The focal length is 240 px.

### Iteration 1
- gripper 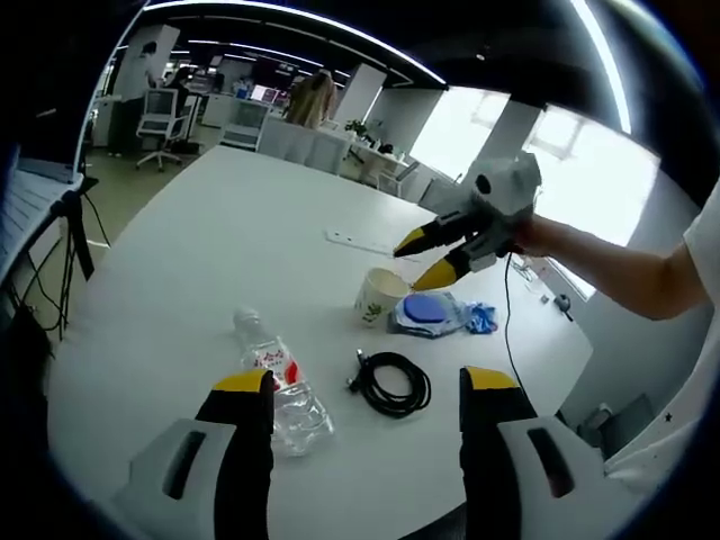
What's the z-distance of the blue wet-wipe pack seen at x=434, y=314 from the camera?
476 millimetres.
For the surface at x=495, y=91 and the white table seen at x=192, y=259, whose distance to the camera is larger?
The surface at x=495, y=91.

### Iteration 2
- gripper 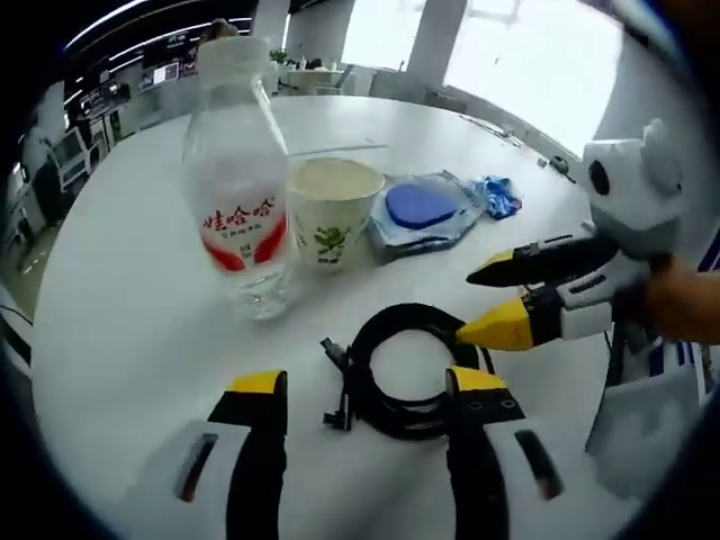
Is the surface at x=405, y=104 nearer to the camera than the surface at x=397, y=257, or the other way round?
The surface at x=397, y=257.
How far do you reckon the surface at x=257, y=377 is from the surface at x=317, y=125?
546 millimetres.
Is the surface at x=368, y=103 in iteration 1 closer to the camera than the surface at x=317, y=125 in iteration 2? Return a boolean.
False
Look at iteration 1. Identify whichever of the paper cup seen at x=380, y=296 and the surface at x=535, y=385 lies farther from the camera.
The surface at x=535, y=385.
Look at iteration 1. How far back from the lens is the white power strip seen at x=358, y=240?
617 millimetres.
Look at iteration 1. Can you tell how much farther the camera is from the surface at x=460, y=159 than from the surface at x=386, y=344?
2946 millimetres.
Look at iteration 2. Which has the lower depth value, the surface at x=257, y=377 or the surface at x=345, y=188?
The surface at x=257, y=377.
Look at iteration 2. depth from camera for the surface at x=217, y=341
146 millimetres.
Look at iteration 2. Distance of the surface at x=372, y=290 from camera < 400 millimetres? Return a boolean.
True
